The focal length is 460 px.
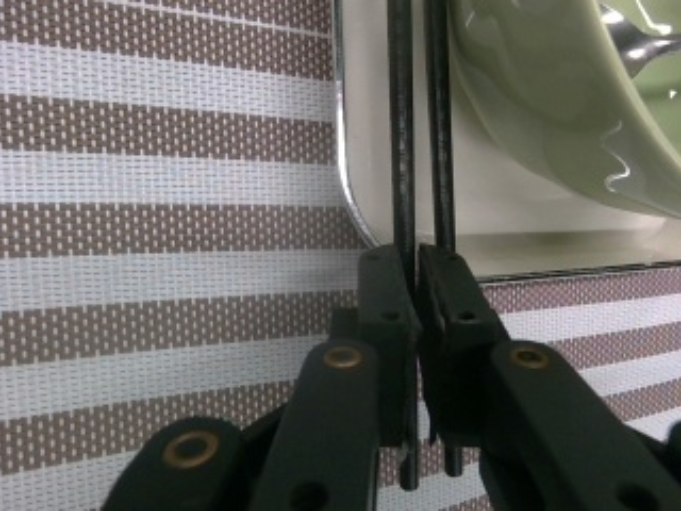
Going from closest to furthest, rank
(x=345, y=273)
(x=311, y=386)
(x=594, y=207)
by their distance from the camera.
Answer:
1. (x=311, y=386)
2. (x=345, y=273)
3. (x=594, y=207)

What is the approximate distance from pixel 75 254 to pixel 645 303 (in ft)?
0.619

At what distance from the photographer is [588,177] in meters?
0.101

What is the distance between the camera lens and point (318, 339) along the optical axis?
0.123m

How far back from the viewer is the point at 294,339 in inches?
4.75

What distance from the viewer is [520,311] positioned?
0.148 meters

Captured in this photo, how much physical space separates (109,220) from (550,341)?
0.137m

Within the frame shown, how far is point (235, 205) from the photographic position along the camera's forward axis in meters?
0.115

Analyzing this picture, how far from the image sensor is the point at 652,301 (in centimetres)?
17.2

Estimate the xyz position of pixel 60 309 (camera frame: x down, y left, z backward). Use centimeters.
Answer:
(1.2, 6.0, -10.2)

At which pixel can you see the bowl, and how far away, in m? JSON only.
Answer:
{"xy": [592, 118], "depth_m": 0.081}

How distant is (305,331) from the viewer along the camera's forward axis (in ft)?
0.399

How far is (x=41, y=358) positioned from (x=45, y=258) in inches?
0.84

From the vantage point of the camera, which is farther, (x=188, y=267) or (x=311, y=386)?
(x=188, y=267)

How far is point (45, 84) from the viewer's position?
3.96 inches

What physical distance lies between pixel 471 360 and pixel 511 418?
0.048ft

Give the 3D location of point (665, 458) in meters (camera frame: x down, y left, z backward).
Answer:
(0.025, -0.040, -0.055)

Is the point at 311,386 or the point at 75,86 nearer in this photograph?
the point at 311,386
